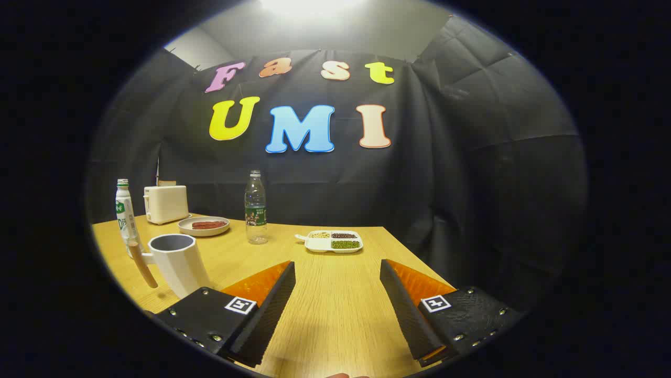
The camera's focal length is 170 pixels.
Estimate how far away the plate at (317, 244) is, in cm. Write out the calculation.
Real size ≈ 15.3 cm
Edge pixels: (304, 241), (362, 241)
Apparent size = 362 - 304 = 58 px
Depth = focal length × real size / apparent size = 170 × 15.3 / 58 = 44.8 cm
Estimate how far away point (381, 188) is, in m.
0.81
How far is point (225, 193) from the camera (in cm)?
71.3
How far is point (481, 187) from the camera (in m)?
0.58
